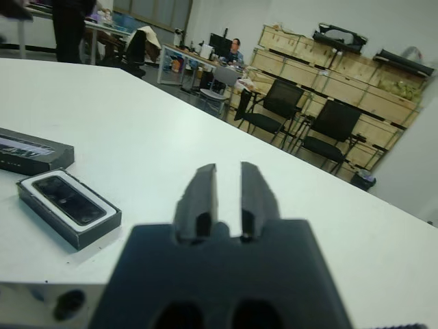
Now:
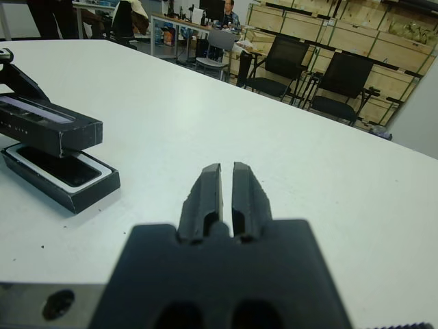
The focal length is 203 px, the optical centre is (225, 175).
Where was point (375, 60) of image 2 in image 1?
[363, 110]
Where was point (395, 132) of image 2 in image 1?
[379, 177]
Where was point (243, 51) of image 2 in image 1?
[244, 88]
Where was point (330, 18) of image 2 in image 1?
[326, 69]
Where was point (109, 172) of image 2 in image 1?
[114, 212]
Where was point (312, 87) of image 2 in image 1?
[304, 128]
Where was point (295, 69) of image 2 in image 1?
[290, 110]
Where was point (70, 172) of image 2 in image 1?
[78, 210]
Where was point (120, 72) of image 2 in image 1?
[130, 105]
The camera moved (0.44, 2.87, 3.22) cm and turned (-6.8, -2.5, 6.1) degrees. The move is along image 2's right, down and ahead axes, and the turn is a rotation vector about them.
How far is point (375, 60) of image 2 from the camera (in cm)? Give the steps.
Same point in image 1: (363, 110)
Lens distortion: small
With the camera's turn undone = (363, 110) rotated by (6.8, 2.5, -6.1) degrees = (374, 63)
Shift in y = 63 − 60 = 3 px, too small to triangulate
Depth by eye ≈ 204.2 cm
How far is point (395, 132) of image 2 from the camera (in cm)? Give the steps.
Same point in image 1: (379, 177)
Lens distortion: small
With the camera's turn undone = (379, 177) rotated by (6.8, 2.5, -6.1) degrees = (393, 135)
Shift in y = 135 − 132 = 3 px, too small to triangulate
Depth by eye ≈ 208.8 cm
